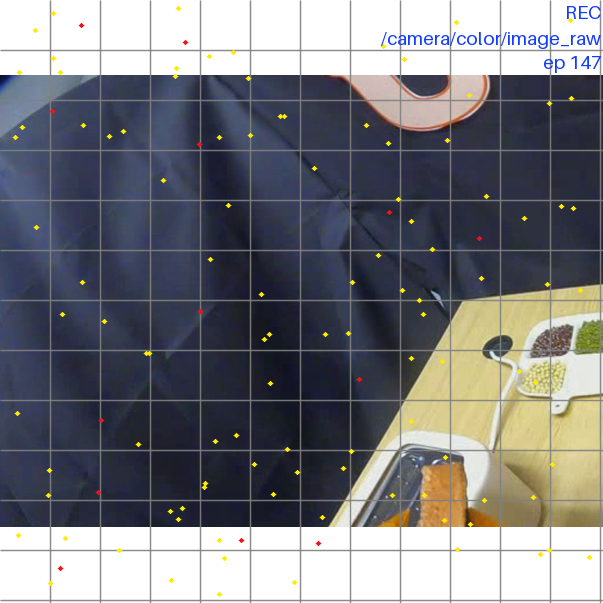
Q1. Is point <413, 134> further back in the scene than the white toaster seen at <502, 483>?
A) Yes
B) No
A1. A)

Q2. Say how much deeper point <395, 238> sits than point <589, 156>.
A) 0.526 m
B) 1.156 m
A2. A)

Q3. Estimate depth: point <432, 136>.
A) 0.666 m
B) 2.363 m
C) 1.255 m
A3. A)

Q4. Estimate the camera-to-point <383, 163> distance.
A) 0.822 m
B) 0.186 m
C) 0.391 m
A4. A)

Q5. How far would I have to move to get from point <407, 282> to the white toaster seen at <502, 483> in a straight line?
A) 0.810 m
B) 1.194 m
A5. A)

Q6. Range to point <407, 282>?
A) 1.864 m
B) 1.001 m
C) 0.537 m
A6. B)

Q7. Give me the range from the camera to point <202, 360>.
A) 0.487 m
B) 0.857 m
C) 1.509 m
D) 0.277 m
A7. B)

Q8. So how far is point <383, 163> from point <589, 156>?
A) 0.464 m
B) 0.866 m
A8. A)

